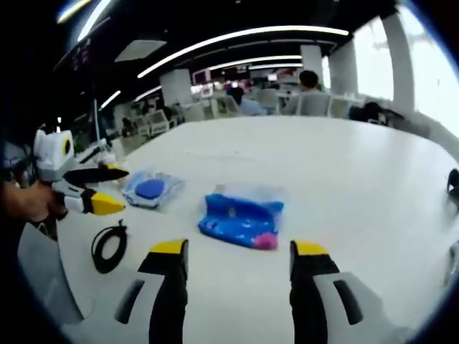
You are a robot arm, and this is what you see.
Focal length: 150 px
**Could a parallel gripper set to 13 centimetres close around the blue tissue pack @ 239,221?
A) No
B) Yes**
B)

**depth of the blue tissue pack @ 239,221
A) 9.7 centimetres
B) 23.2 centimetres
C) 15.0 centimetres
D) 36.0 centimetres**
B)

